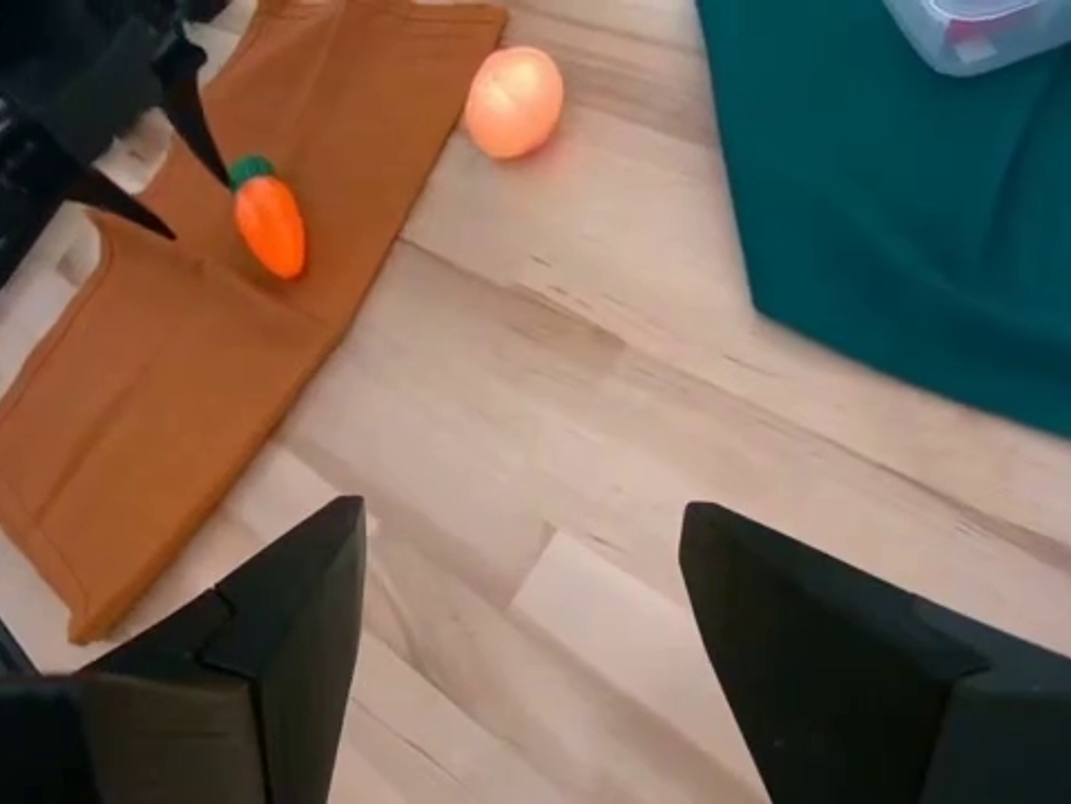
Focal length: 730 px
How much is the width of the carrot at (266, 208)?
1.5 inches
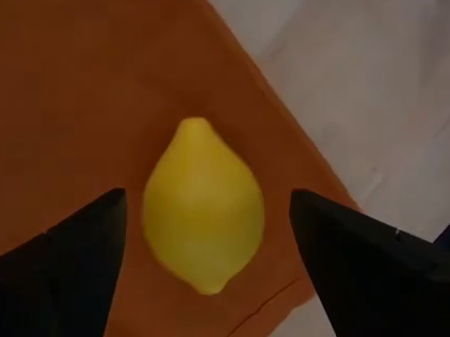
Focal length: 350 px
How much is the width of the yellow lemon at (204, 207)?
2.0 inches
